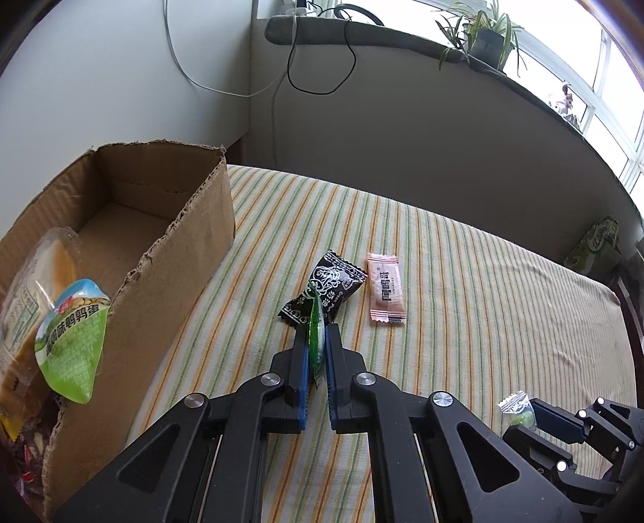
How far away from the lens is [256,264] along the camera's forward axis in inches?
5.96

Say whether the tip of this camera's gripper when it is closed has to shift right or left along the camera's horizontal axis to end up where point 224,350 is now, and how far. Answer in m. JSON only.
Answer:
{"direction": "left", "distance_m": 0.047}

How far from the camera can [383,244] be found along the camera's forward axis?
17.4 centimetres

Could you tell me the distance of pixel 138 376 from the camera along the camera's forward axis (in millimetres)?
81

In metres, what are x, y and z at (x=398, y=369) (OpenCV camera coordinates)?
(0.044, 0.055, 0.120)

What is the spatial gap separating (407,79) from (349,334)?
1.723ft

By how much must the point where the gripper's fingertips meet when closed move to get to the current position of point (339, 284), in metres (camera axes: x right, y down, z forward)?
(0.013, -0.025, 0.005)

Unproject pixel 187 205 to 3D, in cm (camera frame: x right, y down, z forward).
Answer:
(-5.2, -2.5, 8.7)

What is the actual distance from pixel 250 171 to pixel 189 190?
0.082m

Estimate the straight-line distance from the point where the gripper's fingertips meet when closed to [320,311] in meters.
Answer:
0.018

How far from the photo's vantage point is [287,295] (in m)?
0.140

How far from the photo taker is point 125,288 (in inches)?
2.46

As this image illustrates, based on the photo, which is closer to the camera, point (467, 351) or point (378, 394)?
point (378, 394)

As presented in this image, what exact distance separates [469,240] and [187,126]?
0.452m

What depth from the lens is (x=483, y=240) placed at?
0.195 metres

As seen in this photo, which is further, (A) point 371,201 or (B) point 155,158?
(A) point 371,201

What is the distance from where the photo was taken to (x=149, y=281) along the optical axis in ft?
0.247

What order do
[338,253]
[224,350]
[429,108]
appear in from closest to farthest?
[224,350]
[338,253]
[429,108]

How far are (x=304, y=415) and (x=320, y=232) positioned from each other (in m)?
0.127

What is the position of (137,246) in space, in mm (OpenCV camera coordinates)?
(-129, -15, 144)

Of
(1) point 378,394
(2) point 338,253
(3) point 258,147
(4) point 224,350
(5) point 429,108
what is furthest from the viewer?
(3) point 258,147

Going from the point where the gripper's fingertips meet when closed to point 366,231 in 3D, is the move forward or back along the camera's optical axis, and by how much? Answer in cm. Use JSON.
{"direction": "forward", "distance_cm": 4.9}

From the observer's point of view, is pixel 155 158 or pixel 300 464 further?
pixel 155 158

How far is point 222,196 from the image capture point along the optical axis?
0.118 m

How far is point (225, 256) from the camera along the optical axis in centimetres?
15.3

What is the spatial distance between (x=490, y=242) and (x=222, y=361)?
24.0 centimetres

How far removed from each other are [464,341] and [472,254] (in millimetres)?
85
